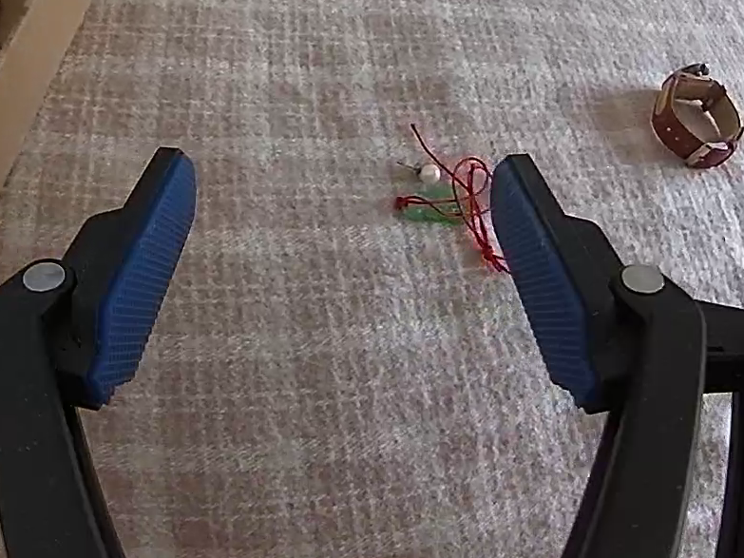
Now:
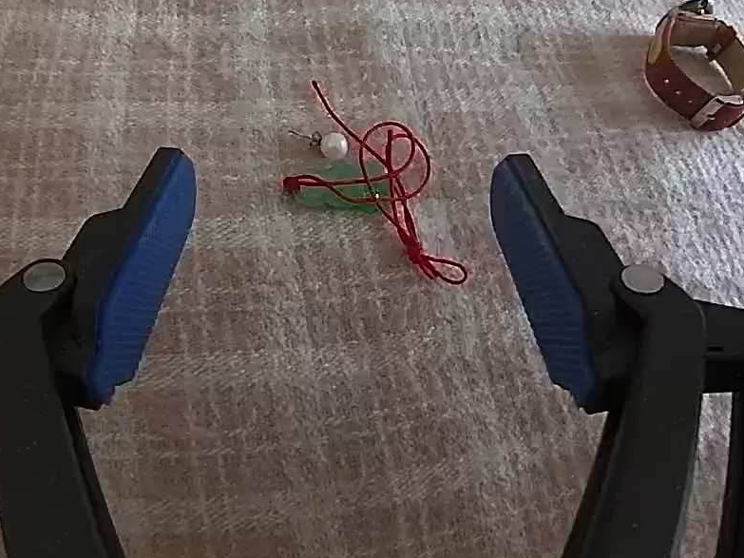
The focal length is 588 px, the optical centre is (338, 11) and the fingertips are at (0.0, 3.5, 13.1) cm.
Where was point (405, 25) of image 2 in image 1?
[476, 80]
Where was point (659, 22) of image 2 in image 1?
[666, 80]
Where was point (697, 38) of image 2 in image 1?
[695, 93]
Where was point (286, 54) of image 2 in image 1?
[389, 101]
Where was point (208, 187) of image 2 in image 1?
[341, 204]
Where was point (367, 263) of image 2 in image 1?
[455, 260]
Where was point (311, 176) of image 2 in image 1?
[416, 196]
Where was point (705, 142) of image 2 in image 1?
[695, 177]
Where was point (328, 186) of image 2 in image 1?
[429, 204]
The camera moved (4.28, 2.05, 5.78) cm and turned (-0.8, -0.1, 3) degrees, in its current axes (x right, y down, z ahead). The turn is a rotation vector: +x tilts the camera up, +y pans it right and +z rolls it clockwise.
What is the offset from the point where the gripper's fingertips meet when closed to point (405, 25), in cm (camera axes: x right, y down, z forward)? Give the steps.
In image 1: (476, 80)
Lens distortion: small
Without the rotation = (476, 80) rotated by (0.8, 0.1, -3) degrees = (480, 64)
Parallax in x = 480 − 405 = 75 px
Pixels from centre = 480 − 338 = 142 px
Depth = (focal length × move right − pixels from centre × move ahead) / parallax = (588 × 4.28 − 142 × 5.78) / 75 = (2516.64 − 820.76) / 75 = 1695.88 / 75 = 22.6 cm
Right of the camera = (x − centre x) × depth / focal length = (405 − 338) × 22.6 / 588 = 2.6 cm
Down from the camera = (y − centre y) × depth / focal length = (25 − 11) × 22.6 / 588 = 0.5 cm
From the fingertips = (right, down, depth) − fingertips = (2.6, 0.5, 22.6) − (0.0, 3.5, 13.1) = (2.6, -3.0, 9.5) cm
Between the fingers? no
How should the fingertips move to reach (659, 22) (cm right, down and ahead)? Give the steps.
In image 1: (666, 80)
Lens distortion: too large to triangulate
Depth ≈ 23.6 cm
Right of the camera ≈ 14.4 cm
Down from the camera ≈ 0.5 cm
From the fingertips = (right, down, depth) − fingertips = (14.4, 0.5, 23.6) − (0.0, 3.5, 13.1) = (14.4, -3.0, 10.5) cm
Between the fingers? no
